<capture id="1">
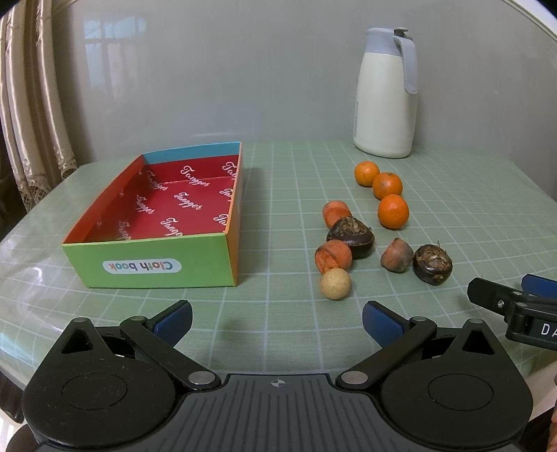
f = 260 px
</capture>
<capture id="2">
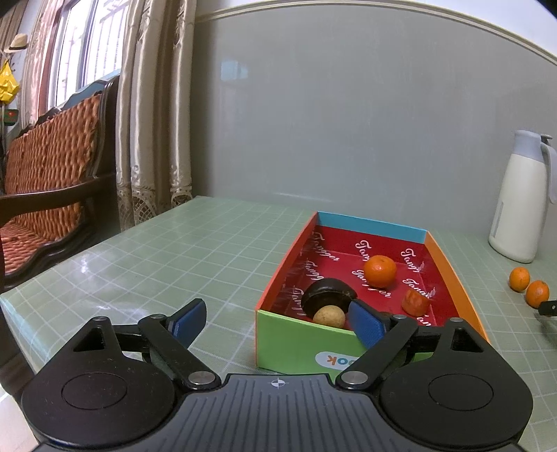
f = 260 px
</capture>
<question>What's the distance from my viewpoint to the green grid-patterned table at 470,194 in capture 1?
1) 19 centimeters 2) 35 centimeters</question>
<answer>2) 35 centimeters</answer>
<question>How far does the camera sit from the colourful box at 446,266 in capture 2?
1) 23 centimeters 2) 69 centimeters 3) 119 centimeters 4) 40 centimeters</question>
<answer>1) 23 centimeters</answer>
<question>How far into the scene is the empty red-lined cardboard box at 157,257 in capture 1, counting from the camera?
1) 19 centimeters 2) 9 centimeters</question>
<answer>1) 19 centimeters</answer>
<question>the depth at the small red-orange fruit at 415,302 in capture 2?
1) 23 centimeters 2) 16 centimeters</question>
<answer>1) 23 centimeters</answer>
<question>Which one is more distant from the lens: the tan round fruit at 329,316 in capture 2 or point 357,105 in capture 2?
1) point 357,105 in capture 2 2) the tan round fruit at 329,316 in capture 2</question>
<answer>1) point 357,105 in capture 2</answer>
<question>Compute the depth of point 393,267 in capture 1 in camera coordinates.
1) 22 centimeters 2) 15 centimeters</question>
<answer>1) 22 centimeters</answer>
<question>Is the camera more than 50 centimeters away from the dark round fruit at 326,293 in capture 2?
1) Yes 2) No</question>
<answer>2) No</answer>
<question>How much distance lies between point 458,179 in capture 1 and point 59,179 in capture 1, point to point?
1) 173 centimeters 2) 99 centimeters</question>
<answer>2) 99 centimeters</answer>
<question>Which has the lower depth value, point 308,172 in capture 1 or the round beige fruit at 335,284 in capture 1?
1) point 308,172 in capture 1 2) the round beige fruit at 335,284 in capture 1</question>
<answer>2) the round beige fruit at 335,284 in capture 1</answer>
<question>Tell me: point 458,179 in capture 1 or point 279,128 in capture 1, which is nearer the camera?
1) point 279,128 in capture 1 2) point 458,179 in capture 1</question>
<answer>2) point 458,179 in capture 1</answer>
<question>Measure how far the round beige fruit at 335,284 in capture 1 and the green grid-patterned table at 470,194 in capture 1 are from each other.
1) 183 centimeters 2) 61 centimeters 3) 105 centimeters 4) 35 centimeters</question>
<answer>4) 35 centimeters</answer>
